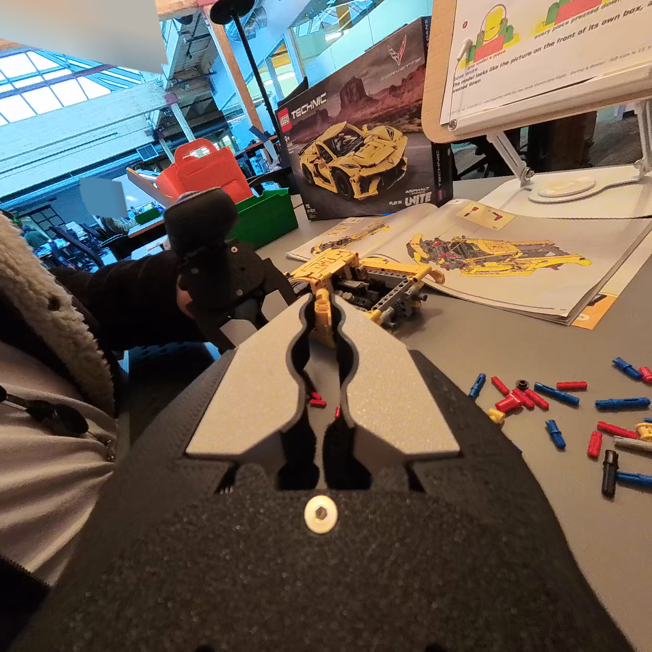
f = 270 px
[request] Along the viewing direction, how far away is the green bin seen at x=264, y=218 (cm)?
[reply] Estimated at 71.7 cm.
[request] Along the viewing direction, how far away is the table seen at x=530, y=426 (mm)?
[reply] Estimated at 174 mm.
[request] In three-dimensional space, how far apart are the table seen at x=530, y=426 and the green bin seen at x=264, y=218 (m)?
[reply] roughly 0.706 m
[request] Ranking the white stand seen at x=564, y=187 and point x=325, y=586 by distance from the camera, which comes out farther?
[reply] the white stand seen at x=564, y=187
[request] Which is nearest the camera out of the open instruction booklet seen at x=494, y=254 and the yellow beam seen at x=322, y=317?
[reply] The yellow beam.
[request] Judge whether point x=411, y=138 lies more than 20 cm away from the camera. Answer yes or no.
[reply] yes
